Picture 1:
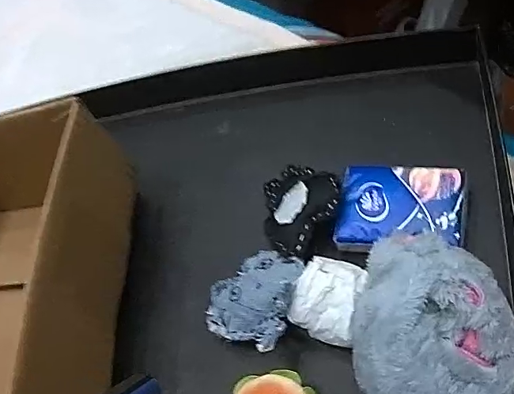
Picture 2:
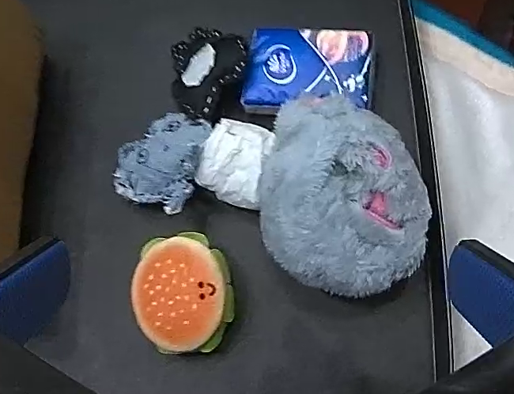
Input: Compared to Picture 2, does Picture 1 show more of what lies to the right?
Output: no
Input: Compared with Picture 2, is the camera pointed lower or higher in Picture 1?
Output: higher
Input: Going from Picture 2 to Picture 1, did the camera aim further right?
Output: no
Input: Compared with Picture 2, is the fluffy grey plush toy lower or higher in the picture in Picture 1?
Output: lower
